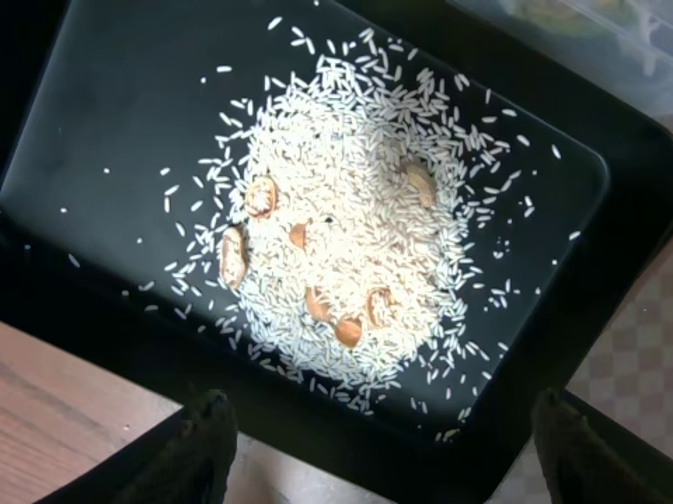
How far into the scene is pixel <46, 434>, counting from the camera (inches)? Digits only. 10
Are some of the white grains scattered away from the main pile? Yes, many are scattered.
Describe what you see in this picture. A black tray sits at an angle holding a pile of white rice-like grains with several brownish-orange pieces mixed in, with dark gripper fingers at the bottom edge.
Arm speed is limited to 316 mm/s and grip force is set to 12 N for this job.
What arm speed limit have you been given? 316 mm/s
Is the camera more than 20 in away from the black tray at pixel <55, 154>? No
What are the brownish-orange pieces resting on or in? They are lying on and among the pile of white grains.
